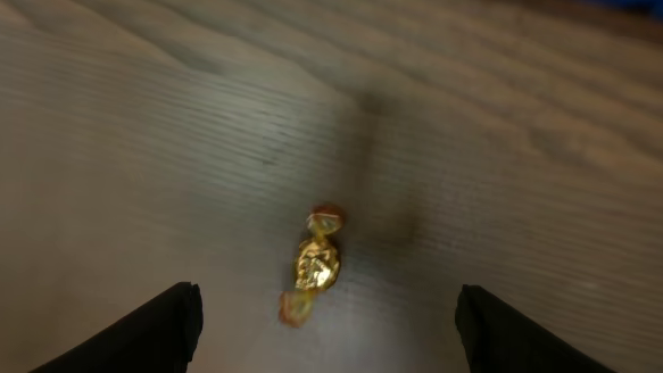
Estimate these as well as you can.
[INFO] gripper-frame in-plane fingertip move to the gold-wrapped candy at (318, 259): 0.8 cm to the left, then 4.5 cm down
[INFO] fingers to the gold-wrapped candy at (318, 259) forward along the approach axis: 6.1 cm
